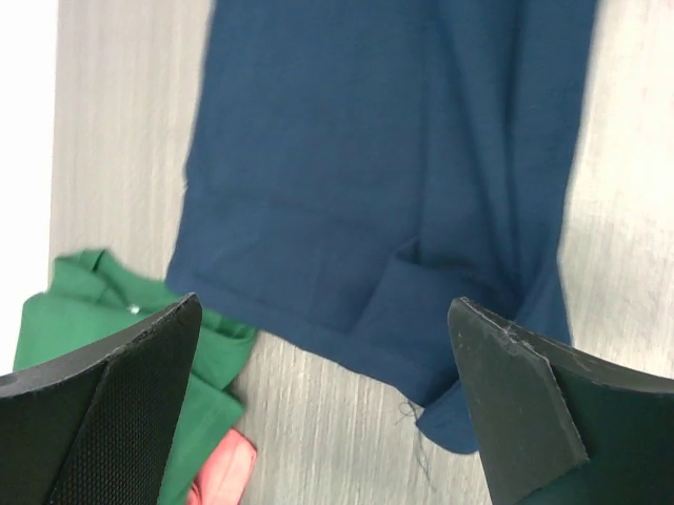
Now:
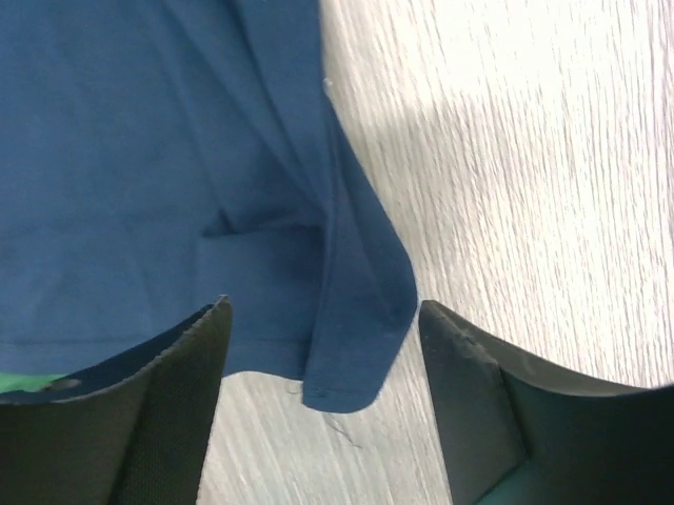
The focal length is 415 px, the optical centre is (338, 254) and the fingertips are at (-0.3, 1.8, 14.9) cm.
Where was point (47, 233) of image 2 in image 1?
[263, 203]
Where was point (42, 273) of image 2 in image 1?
[242, 231]
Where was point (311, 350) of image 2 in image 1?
[454, 385]
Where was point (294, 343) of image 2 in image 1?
[437, 374]
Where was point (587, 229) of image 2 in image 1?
out of view
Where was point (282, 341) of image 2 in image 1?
[428, 367]
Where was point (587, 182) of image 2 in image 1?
out of view
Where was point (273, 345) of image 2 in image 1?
[417, 367]
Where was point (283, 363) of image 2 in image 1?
[415, 386]
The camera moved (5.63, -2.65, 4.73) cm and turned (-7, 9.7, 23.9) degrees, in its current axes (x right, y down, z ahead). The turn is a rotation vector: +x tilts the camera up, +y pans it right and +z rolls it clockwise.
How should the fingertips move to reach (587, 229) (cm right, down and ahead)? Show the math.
Match in image 1: out of view, so can't triangulate
Depth ≈ 19.2 cm
Right of the camera ≈ 11.7 cm
Down from the camera ≈ -1.2 cm
From the fingertips = (right, down, depth) − fingertips = (11.7, -1.2, 19.2) − (-0.3, 1.8, 14.9) = (12.0, -3.0, 4.3) cm
Would closing now pinch that exact spot? no
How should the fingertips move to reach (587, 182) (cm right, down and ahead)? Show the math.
Match in image 1: out of view, so can't triangulate
Depth ≈ 18.5 cm
Right of the camera = (x − centre x) × depth / focal length = (587 − 338) × 18.5 / 415 = 11.1 cm
Down from the camera = (y − centre y) × depth / focal length = (182 − 254) × 18.5 / 415 = -3.2 cm
From the fingertips = (right, down, depth) − fingertips = (11.1, -3.2, 18.5) − (-0.3, 1.8, 14.9) = (11.4, -5.0, 3.6) cm
Would closing now pinch that exact spot? no
